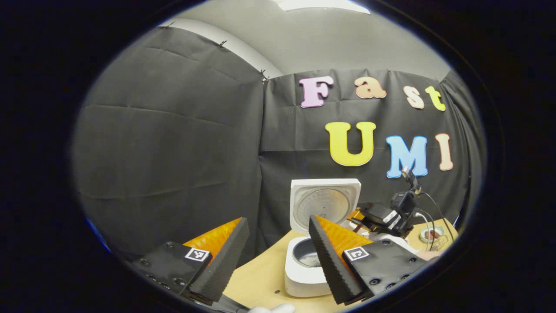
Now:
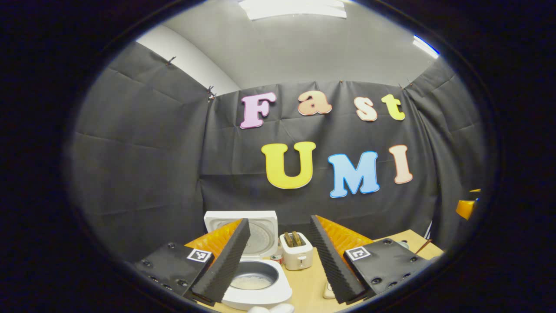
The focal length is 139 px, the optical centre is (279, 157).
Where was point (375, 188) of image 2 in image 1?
[424, 172]
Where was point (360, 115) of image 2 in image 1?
[410, 102]
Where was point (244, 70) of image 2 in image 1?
[287, 55]
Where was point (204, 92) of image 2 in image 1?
[258, 75]
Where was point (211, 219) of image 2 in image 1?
[299, 187]
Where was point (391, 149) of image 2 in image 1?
[437, 137]
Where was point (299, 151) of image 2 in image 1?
[361, 130]
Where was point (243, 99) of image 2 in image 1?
[300, 81]
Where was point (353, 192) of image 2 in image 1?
[406, 174]
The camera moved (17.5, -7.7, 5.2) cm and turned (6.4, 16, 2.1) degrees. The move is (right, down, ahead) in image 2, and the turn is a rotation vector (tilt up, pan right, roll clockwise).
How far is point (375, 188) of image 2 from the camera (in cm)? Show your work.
Match in image 1: (424, 172)
Lens distortion: too large to triangulate
Estimated depth: about 76.0 cm
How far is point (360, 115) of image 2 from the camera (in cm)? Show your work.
Match in image 1: (410, 102)
Lens distortion: too large to triangulate
Estimated depth: about 87.4 cm
